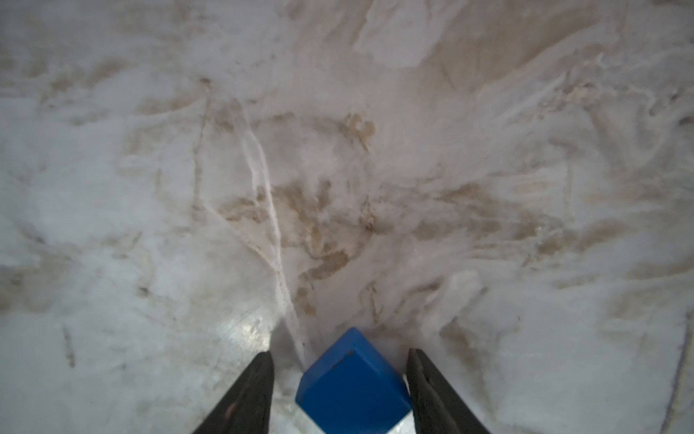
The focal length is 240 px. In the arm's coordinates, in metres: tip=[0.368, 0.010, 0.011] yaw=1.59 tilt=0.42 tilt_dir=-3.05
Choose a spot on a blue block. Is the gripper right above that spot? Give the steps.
Blue block: at (352, 383)
Spot straight below the gripper: (341, 369)
Error right in the image ≈ 0.004 m
Error up in the image ≈ 0.000 m
Image right, in the arm's axes = (cos(yaw), sin(yaw)) = (cos(1.59), sin(1.59)) = (-0.019, 1.000)
Image up, in the arm's axes = (-sin(yaw), cos(yaw)) = (-1.000, -0.019)
Move = error right · image right + error up · image up = 0.004 · (-0.019, 1.000) + 0.000 · (-1.000, -0.019) = (0.000, 0.004) m
Target = tip + move = (0.368, 0.010) + (0.000, 0.004) = (0.368, 0.014) m
Length of the move = √(0.000² + 0.004²) = 0.004 m
Lined up (within 0.02 m)? 0.004 < 0.02, so yes
